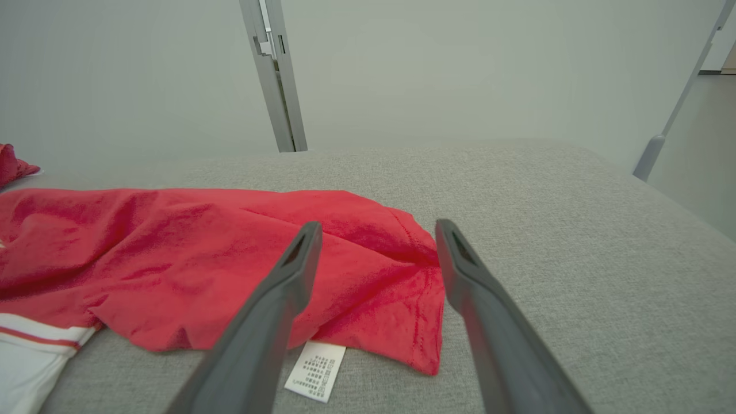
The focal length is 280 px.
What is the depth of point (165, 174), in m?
0.379
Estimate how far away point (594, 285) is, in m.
0.205
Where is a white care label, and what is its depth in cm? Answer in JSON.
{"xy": [315, 371], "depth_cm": 16.4}
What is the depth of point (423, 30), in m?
0.592
